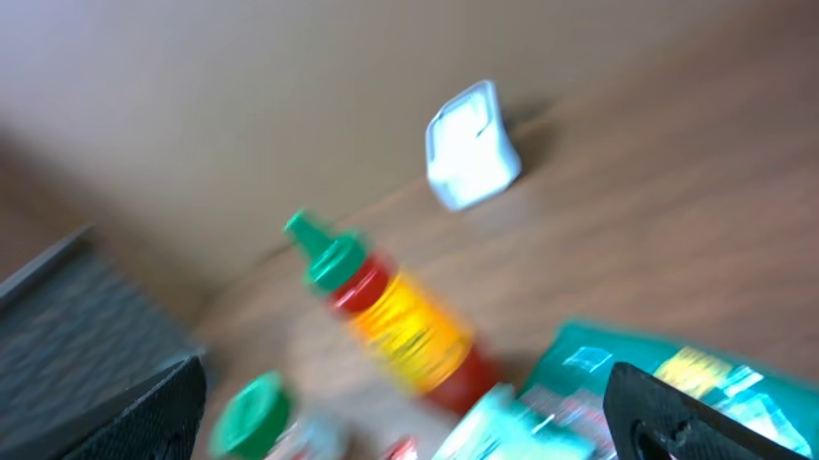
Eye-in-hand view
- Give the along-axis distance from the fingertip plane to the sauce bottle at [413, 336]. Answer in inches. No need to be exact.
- approximately 5 inches
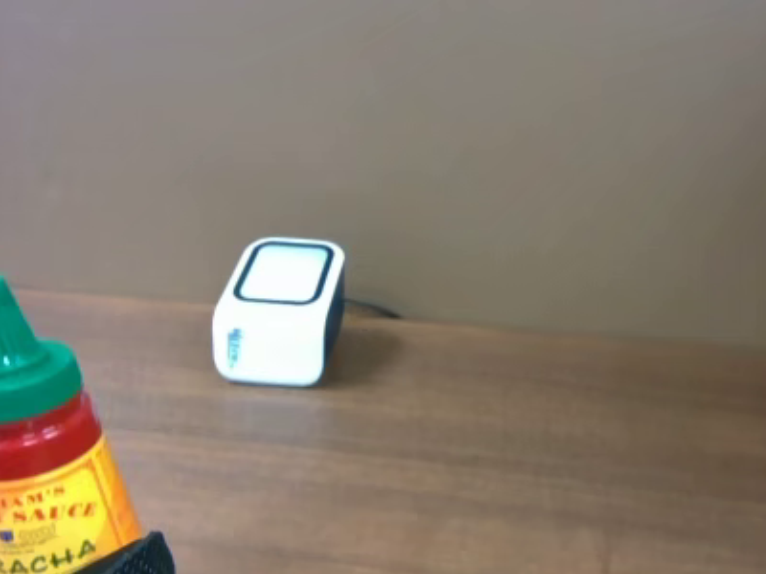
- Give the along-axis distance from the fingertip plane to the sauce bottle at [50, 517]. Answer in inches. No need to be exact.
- approximately 4 inches
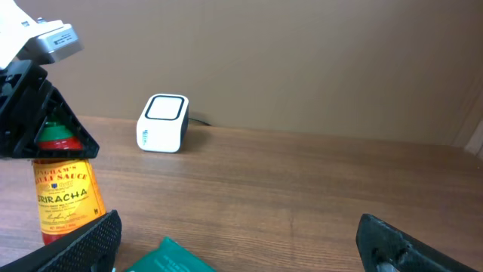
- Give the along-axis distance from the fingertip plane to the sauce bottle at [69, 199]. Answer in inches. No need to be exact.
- approximately 4 inches
